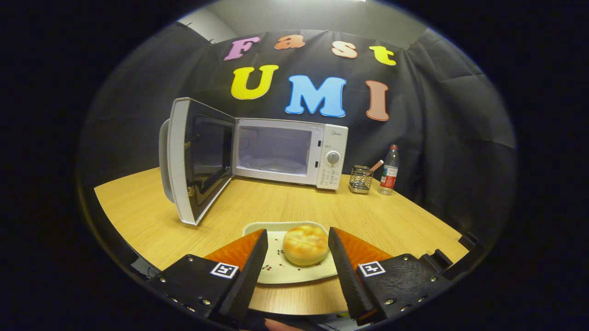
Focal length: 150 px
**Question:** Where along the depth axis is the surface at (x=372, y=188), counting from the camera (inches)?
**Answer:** 23.6

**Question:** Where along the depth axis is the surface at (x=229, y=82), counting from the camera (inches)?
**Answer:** 29.8

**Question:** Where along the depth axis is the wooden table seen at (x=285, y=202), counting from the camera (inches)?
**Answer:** 15.9

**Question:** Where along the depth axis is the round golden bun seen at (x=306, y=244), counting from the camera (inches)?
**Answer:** 6.7

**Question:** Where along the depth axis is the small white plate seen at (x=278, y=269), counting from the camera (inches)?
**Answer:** 6.5

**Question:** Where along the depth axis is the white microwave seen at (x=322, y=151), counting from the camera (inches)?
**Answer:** 18.7

